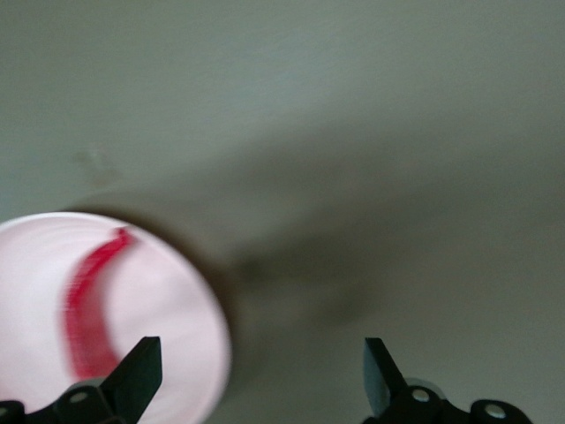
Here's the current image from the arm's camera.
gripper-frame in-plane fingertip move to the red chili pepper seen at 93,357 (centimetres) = left: 13.4, down: 5.2
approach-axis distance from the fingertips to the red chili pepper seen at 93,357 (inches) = 3.4
